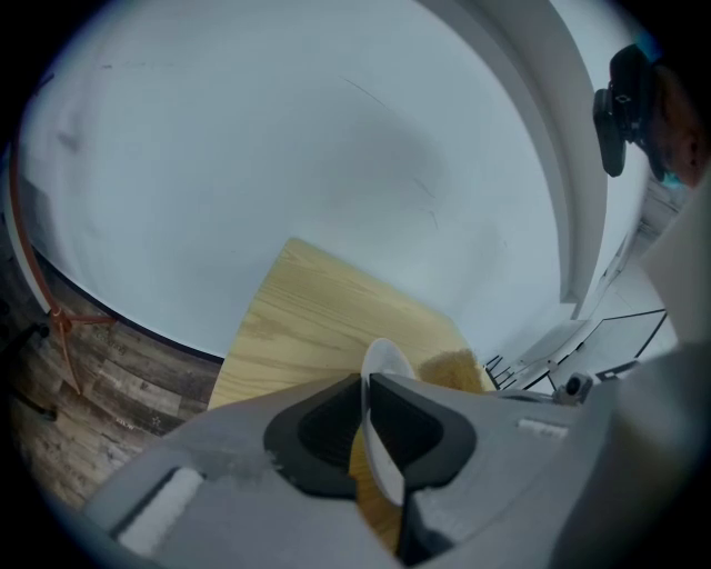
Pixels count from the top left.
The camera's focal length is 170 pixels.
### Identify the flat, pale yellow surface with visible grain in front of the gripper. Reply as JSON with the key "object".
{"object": "wooden tabletop"}

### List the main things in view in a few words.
gripper, tabletop, wall, floor, thin held object, fuzzy item, stand

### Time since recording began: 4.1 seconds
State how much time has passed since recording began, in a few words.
4.1 seconds

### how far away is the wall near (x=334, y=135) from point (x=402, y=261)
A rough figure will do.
About 31 cm.

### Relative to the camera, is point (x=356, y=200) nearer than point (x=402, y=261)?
Yes.

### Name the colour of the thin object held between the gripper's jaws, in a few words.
white

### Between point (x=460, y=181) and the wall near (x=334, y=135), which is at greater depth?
Point (x=460, y=181).

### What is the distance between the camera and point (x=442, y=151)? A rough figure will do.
About 26 cm.

